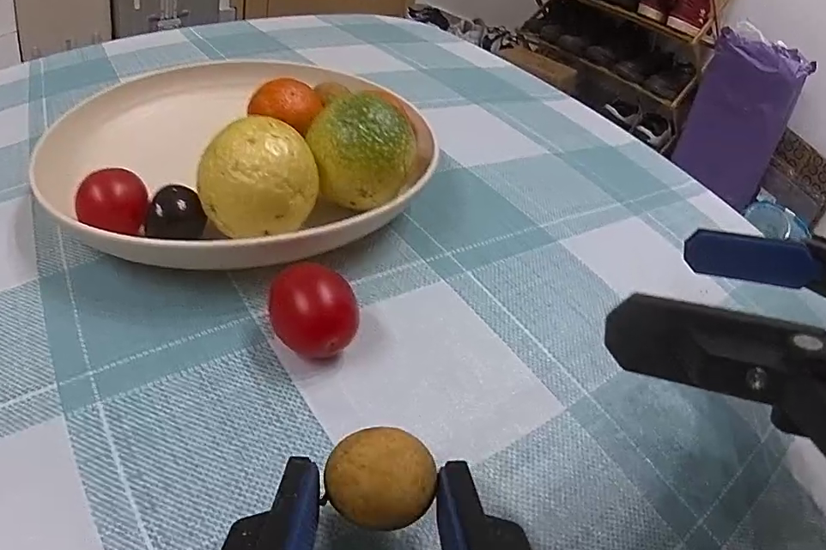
If you covered the half of the photo that doesn't show the yellow fruit near column 255, row 178, which half would stay visible, right or left?
A) left
B) right
Answer: A
If the arms must not cross, with one working from the image's left and the other from its right, which object goes to the right arm, the yellow fruit near column 255, row 178 or the brown fruit near column 379, row 472?
A) the yellow fruit
B) the brown fruit
Answer: B
Between the cream plate near column 155, row 123 and the image centre, which has the larger pixel x-coordinate, the centre or the object?
A) the object
B) the centre
Answer: B
Ranked by vertical place in the image, with rank 1 nearest the top edge, which of the brown fruit near column 379, row 472 or the red tomato near column 312, row 305 has the higher-numbered rank?
A) the brown fruit
B) the red tomato
Answer: A
If a level laser beam moves downward across the image from its top, which of the yellow fruit near column 255, row 178 or the brown fruit near column 379, row 472 does it cross first?
A) the yellow fruit
B) the brown fruit
Answer: A
